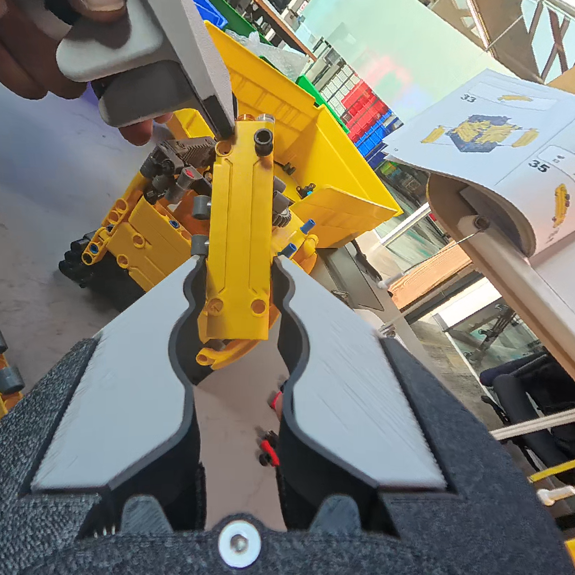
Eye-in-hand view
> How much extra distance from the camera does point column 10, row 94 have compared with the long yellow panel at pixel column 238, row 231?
118 mm
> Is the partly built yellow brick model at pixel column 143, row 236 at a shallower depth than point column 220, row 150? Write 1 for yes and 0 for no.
0
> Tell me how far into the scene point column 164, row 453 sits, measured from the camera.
64 mm
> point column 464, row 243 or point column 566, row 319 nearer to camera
point column 566, row 319
